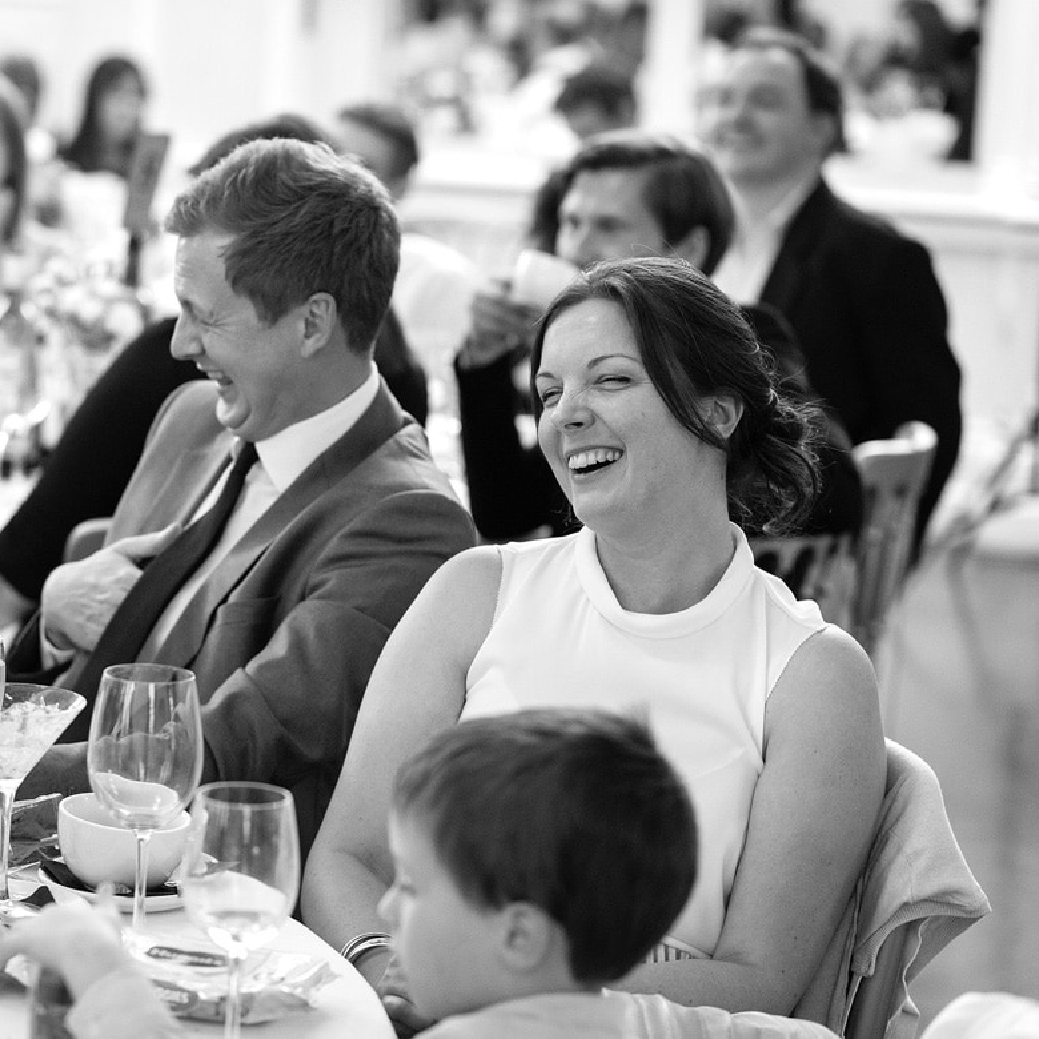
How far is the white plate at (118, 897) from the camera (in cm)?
364.2
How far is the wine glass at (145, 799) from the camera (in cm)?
357.1
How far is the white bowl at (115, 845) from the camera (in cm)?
364.7
